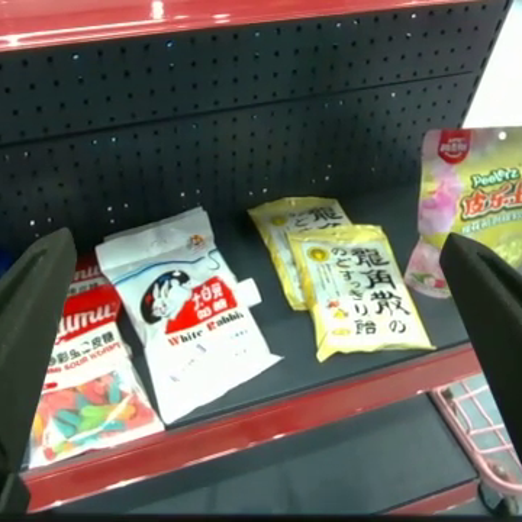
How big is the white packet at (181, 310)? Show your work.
Physical size ≈ 21.5 cm
Endpoints: (140, 230), (223, 393)
Size in the image = sqrt((223 - 140)^2 + (393 - 230)^2) = 183 px
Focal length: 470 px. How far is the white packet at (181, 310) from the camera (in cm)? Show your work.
Depth = focal length * physical size / size in the image = 470 * 21.5 / 183 = 55.2 cm
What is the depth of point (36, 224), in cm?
59.9
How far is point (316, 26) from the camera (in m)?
0.54
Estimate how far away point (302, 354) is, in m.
0.53
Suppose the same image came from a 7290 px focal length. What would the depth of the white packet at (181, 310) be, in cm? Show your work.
Depth = focal length * physical size / size in the image = 7290 * 21.5 / 183 = 856.5 cm
